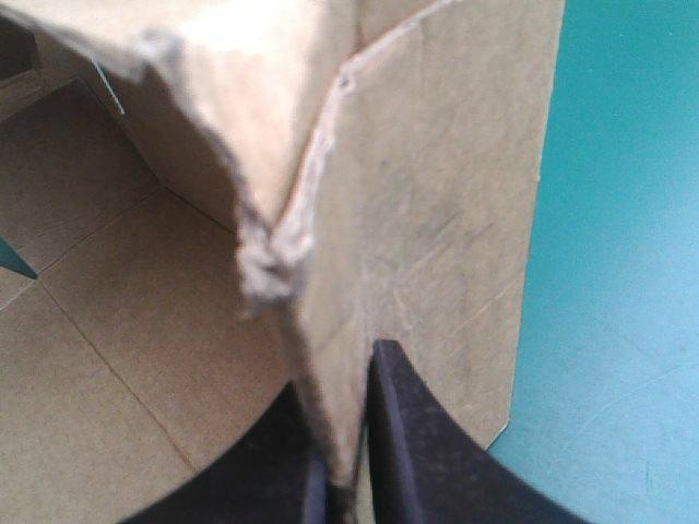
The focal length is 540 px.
How much farther from the camera is the point at (151, 381) than the point at (335, 474)? No need to be exact.
16 centimeters
Compare the depth of the point at (524, 413) and the point at (297, 505); which is closer to the camera?
the point at (297, 505)
Let me know the depth of the point at (459, 462). No need to be exact.
7 centimeters
